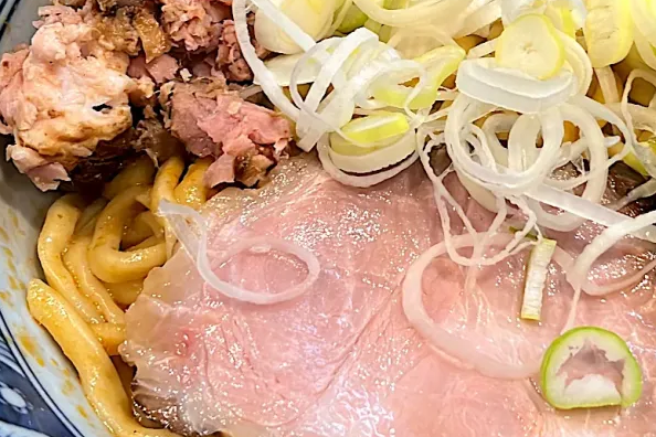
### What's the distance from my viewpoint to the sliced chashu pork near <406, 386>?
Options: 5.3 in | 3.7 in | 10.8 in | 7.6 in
10.8 in

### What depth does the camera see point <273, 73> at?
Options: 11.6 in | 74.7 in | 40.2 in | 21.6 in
11.6 in

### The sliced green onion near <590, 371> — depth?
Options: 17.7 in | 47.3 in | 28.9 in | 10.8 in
10.8 in

